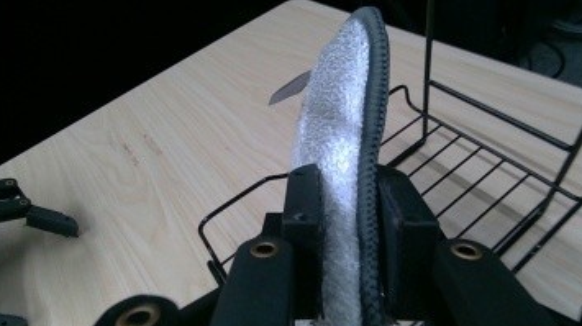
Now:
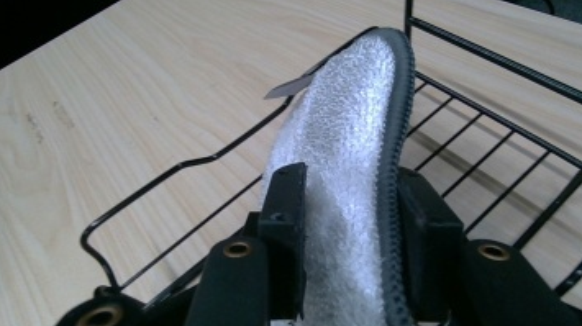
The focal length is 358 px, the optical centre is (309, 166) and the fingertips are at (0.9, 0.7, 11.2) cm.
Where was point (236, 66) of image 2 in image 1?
[290, 109]
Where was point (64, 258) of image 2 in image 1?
[164, 250]
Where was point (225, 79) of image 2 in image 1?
[281, 119]
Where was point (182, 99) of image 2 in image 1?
[248, 134]
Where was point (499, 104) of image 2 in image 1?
[495, 140]
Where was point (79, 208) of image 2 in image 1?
[172, 215]
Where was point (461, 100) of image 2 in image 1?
[466, 138]
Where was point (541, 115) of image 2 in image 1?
[527, 149]
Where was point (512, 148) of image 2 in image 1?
[502, 172]
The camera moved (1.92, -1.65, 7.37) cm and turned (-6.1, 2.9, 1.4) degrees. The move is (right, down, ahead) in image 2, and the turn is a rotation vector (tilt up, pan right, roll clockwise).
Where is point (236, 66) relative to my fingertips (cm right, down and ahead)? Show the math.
In image 1: (290, 109)
Lens distortion: small
With the camera's turn undone = (290, 109) rotated by (6.1, -2.9, -1.4) degrees = (269, 69)
Parallax in x = 269 − 236 = 33 px
Pixels from centre = 269 − 309 = -40 px
Depth = (focal length × move right − pixels from centre × move ahead) ÷ parallax = (358 × 1.92 − (-40) × 7.37) ÷ 33 = (687.36 − (-294.8)) ÷ 33 = 982.16 ÷ 33 = 29.8 cm
Right of the camera = (x − centre x) × depth ÷ focal length = (236 − 309) × 29.8 ÷ 358 = -6.1 cm
Down from the camera = (y − centre y) × depth ÷ focal length = (66 − 166) × 29.8 ÷ 358 = -8.3 cm
From the fingertips = (right, down, depth) − fingertips = (-6.1, -8.3, 29.8) − (0.9, 0.7, 11.2) = (-7.0, -9.0, 18.6) cm
Is that point where the fingertips would close? no
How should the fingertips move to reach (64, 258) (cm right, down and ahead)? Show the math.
In image 1: (164, 250)
Lens distortion: small
With the camera's turn undone = (164, 250) rotated by (6.1, -2.9, -1.4) degrees = (147, 216)
Parallax in x = 147 − 64 = 83 px
Pixels from centre = 147 − 309 = -162 px
Depth = (focal length × move right − pixels from centre × move ahead) ÷ parallax = (358 × 1.92 − (-162) × 7.37) ÷ 83 = (687.36 − (-1193.94)) ÷ 83 = 1881.3 ÷ 83 = 22.7 cm
Right of the camera ≈ -15.7 cm
Down from the camera ≈ 5.9 cm
From the fingertips = (right, down, depth) − fingertips = (-15.7, 5.9, 22.7) − (0.9, 0.7, 11.2) = (-16.6, 5.2, 11.5) cm
Is that point where the fingertips would close? no
